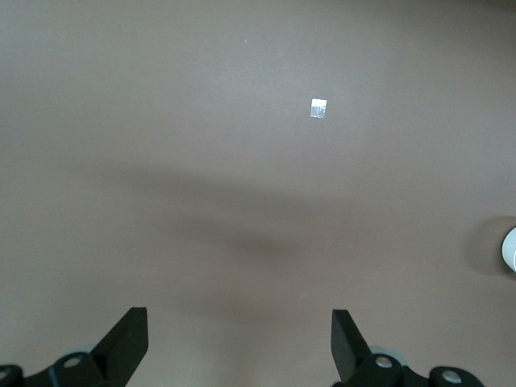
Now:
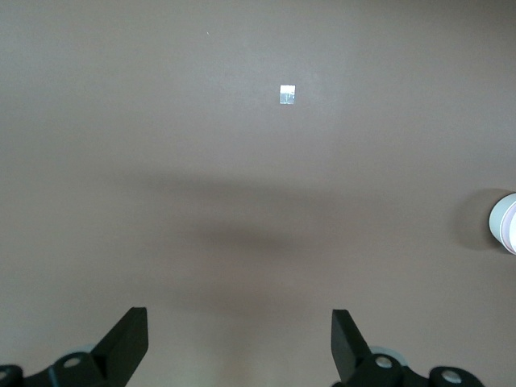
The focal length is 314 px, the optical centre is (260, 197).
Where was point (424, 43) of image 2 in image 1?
[456, 69]
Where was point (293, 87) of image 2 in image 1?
[324, 101]
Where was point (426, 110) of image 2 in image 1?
[451, 134]
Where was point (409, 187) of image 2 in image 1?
[428, 208]
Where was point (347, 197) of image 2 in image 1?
[366, 213]
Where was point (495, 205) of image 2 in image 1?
[509, 233]
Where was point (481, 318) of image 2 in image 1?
[486, 341]
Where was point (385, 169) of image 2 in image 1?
[407, 189]
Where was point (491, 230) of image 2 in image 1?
[503, 256]
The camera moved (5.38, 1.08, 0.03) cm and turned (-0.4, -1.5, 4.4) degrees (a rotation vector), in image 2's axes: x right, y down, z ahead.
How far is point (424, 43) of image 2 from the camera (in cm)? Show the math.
Match in image 1: (456, 69)
Lens distortion: small
Without the rotation = (456, 69) rotated by (0.4, 1.5, -4.4) degrees = (457, 49)
Shift in x = 457 - 424 = 33 px
Pixels from centre = 457 - 260 = 197 px
Depth = (focal length * move right - pixels from centre * move ahead) / shift = (314 * 5.38 - 197 * 0.03) / 33 = (1689.32 - 5.91) / 33 = 1683.41 / 33 = 51.0 cm
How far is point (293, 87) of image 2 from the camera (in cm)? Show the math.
Match in image 1: (324, 101)
Lens distortion: small
Without the rotation = (324, 101) rotated by (0.4, 1.5, -4.4) degrees = (325, 93)
Shift in x = 325 - 293 = 32 px
Pixels from centre = 325 - 260 = 65 px
Depth = (focal length * move right - pixels from centre * move ahead) / shift = (314 * 5.38 - 65 * 0.03) / 32 = (1689.32 - 1.95) / 32 = 1687.37 / 32 = 52.7 cm
